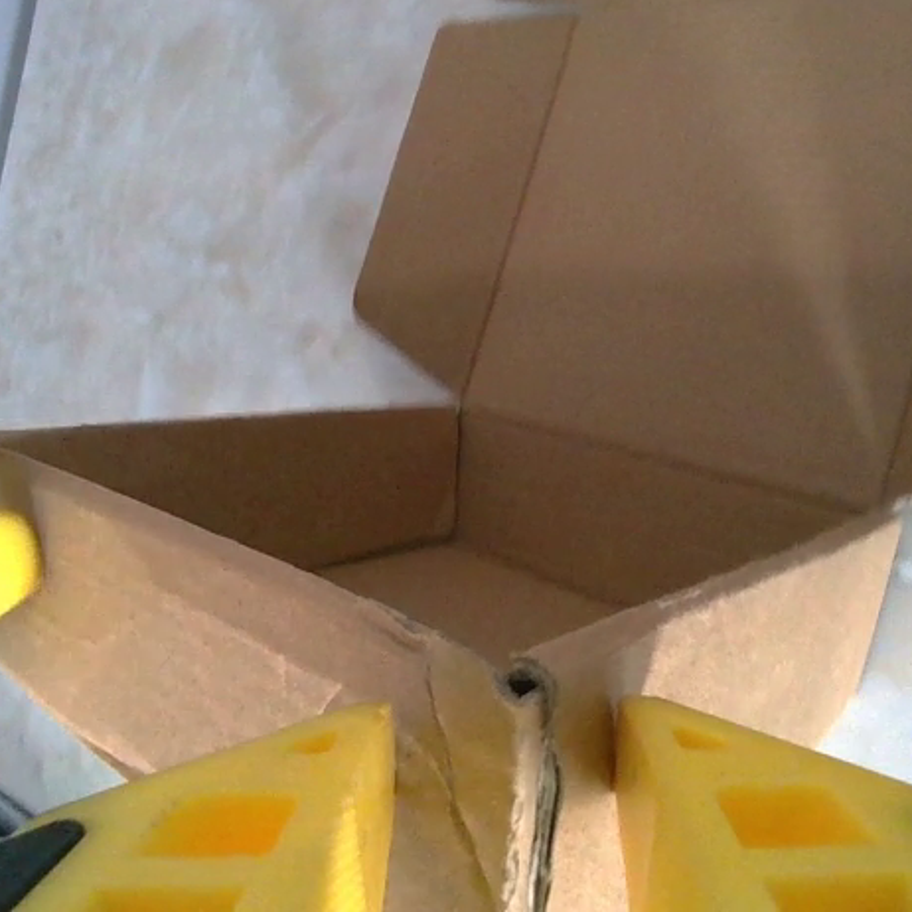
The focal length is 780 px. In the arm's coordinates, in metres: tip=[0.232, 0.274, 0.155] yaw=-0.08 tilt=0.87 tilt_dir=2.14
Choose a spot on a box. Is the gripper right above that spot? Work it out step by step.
Box: at (739, 241)
Going straight down, the gripper lands at: (505, 740)
Error right in the image ≈ -0.008 m, after correcting for the viewing angle (in raw pixels, the point is right of the landing spot)
Error up in the image ≈ 0.121 m
Image right, in the arm's axes = (cos(yaw), sin(yaw)) = (cos(-0.08), sin(-0.08)) = (0.997, -0.080)
Image up, in the arm's axes = (-sin(yaw), cos(yaw)) = (0.080, 0.997)
Move = error right × image right + error up × image up = -0.008 × (0.997, -0.080) + 0.121 × (0.080, 0.997) = (0.002, 0.121) m
Target = tip + move = (0.232, 0.274) + (0.002, 0.121) = (0.234, 0.395) m
Length of the move = √(0.002² + 0.121²) = 0.121 m
Lined up (within 0.02 m)? 0.121 ≥ 0.02, so no
